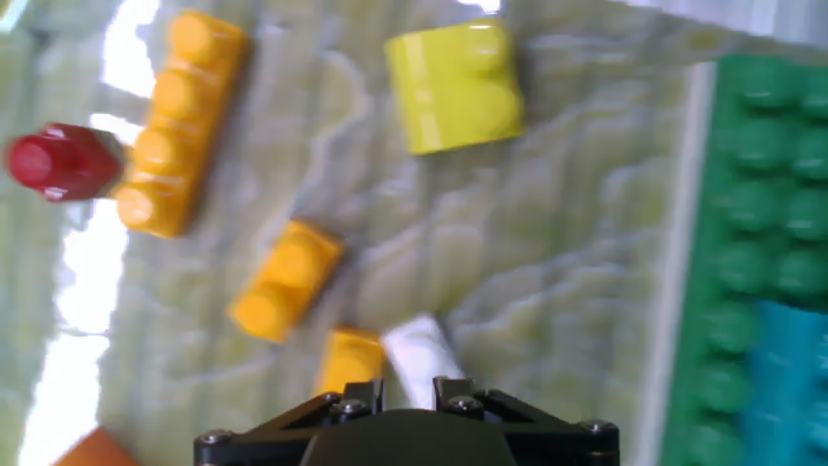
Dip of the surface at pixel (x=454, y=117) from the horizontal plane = 3°
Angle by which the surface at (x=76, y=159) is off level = 77°
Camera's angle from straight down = 3°
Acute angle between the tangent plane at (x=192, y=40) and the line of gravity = 75°
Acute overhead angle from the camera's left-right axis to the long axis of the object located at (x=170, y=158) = 71°
